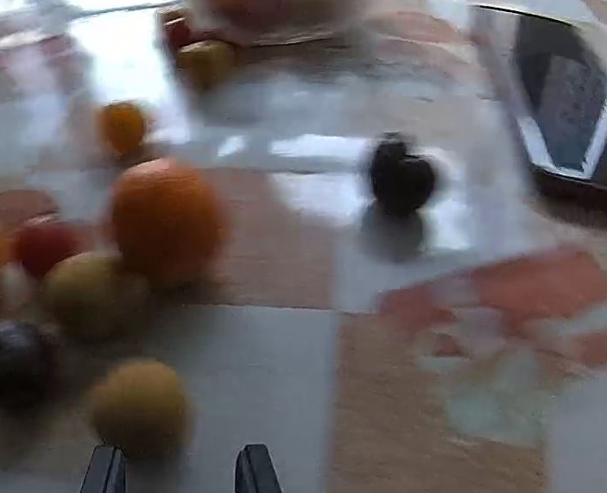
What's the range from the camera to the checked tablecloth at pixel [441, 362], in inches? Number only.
5.9
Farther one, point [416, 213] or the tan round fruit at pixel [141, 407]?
point [416, 213]
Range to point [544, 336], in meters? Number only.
0.155
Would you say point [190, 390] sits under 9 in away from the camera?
yes
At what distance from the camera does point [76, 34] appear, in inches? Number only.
11.6
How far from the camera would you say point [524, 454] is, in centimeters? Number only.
13.1
